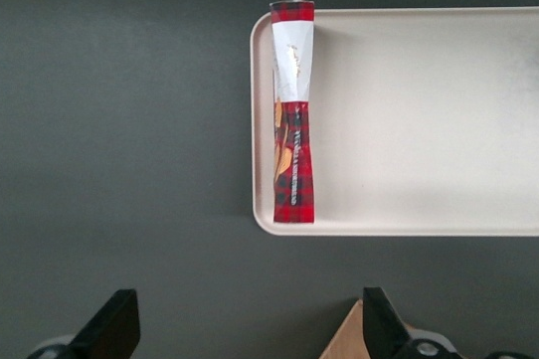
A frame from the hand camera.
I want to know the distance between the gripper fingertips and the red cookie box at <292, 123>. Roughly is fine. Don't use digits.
two hundred nineteen millimetres
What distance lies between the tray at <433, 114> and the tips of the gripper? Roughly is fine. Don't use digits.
three hundred sixty-seven millimetres
